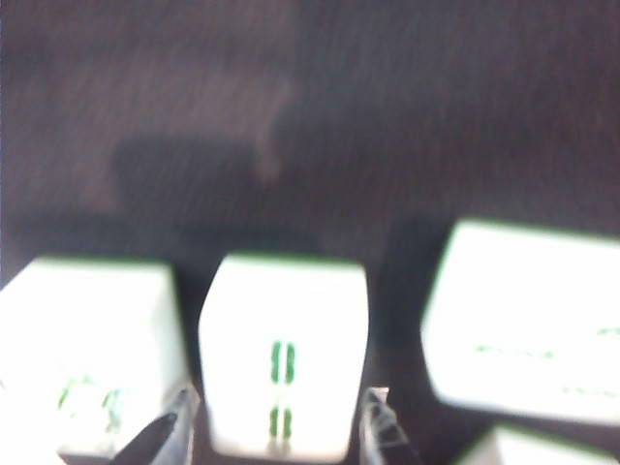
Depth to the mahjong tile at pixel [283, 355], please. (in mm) 89 millimeters
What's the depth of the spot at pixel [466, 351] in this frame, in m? 0.09 meters
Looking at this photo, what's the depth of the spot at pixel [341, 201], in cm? 10 centimeters
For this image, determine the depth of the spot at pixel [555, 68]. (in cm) 8 centimeters
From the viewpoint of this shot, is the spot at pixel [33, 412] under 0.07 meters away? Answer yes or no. no
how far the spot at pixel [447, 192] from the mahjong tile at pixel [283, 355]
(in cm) 5 centimeters
